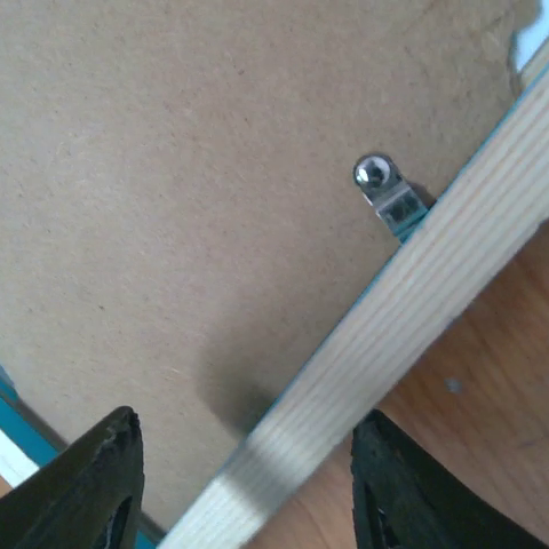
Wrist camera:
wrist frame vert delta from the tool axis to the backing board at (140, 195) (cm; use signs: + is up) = +3.7
